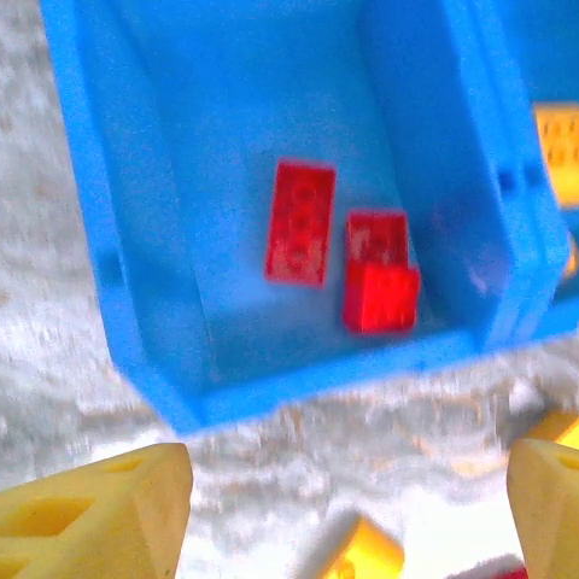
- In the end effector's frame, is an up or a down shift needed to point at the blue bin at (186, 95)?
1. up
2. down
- 1
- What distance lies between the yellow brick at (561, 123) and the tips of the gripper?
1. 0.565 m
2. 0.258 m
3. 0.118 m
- 2
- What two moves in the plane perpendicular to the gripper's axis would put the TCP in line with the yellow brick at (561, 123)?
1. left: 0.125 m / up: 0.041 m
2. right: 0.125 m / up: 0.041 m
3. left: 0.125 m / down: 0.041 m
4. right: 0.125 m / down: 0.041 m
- 2
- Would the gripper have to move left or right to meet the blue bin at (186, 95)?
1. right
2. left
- 2
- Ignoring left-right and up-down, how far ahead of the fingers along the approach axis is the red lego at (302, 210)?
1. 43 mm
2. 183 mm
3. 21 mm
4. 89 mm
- 2
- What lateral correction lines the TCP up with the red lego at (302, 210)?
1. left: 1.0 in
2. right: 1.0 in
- 1
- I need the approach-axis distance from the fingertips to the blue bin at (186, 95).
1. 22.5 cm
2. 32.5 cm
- 1
